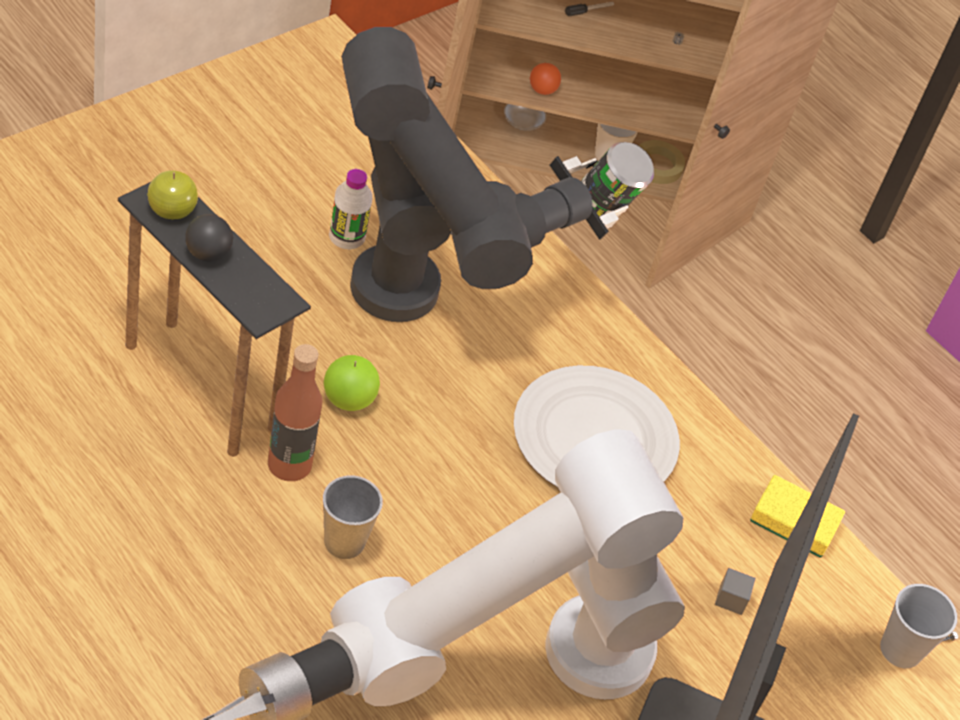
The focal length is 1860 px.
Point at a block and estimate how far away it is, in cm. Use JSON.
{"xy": [735, 591], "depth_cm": 242.9}
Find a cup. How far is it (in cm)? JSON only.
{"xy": [917, 625], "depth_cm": 245.9}
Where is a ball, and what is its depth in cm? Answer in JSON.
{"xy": [209, 237], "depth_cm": 228.3}
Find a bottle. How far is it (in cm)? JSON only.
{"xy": [351, 211], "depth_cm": 269.3}
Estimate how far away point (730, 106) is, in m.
3.563
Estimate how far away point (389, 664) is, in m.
2.172
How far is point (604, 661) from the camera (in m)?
2.320
